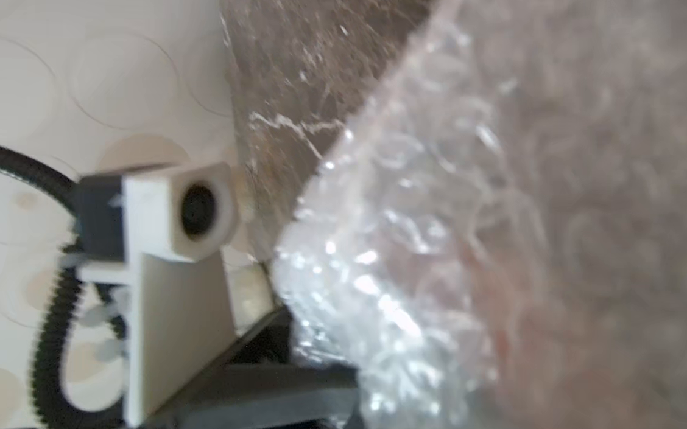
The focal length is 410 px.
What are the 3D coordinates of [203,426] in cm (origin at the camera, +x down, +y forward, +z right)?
(5.9, 14.2, -4.1)

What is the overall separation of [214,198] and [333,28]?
0.107 meters

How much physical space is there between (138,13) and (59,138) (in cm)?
15.3

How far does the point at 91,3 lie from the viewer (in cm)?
45.5

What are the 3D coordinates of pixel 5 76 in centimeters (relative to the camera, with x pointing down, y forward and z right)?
(-13.1, 45.6, -32.6)

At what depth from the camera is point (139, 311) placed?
162 mm

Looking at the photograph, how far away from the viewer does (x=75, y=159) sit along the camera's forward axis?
0.513 metres

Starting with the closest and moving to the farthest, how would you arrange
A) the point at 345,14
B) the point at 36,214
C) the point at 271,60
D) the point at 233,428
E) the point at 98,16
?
the point at 233,428
the point at 345,14
the point at 271,60
the point at 98,16
the point at 36,214

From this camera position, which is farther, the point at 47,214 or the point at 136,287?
the point at 47,214

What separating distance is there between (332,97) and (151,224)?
0.121 m

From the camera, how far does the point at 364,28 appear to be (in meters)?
0.188

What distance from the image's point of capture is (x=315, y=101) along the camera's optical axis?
0.261 m

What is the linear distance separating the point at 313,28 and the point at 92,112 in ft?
1.191

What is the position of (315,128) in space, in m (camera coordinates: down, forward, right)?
(-0.054, 0.271, -0.016)

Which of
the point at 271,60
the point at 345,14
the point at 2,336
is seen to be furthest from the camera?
the point at 2,336

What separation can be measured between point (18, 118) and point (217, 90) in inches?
7.48

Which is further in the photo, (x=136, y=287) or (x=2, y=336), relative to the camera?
(x=2, y=336)

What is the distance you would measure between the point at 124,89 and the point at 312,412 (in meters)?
0.478

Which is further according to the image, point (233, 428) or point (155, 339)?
point (155, 339)

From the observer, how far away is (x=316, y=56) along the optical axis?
9.69 inches

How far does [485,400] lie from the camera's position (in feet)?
0.226

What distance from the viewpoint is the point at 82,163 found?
1.697 ft

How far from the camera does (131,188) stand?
0.507 feet
